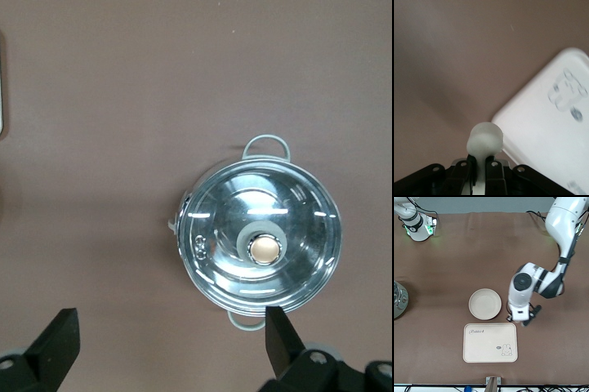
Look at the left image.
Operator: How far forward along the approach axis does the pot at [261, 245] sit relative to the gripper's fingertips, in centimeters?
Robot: Around 26.9 cm forward.
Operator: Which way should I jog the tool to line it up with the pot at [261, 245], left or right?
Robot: Easy: right.
